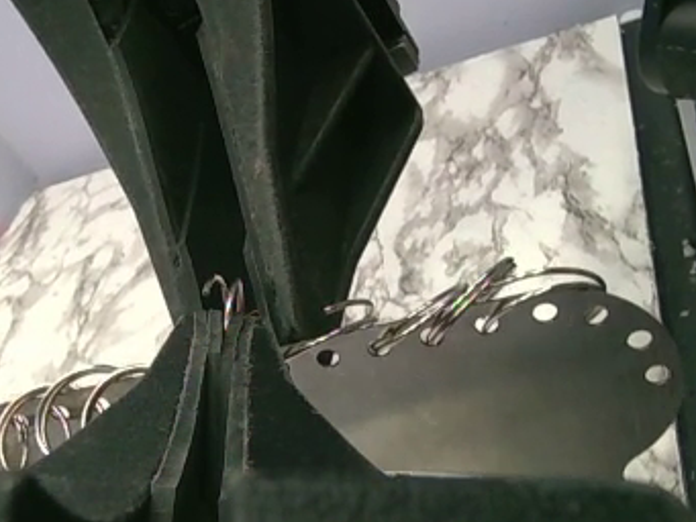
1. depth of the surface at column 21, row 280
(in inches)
32.2 in
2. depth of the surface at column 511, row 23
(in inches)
30.0 in
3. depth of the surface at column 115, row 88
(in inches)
6.7 in
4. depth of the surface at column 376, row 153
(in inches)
7.6 in
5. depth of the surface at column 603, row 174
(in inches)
22.4 in
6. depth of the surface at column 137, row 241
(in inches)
30.4 in
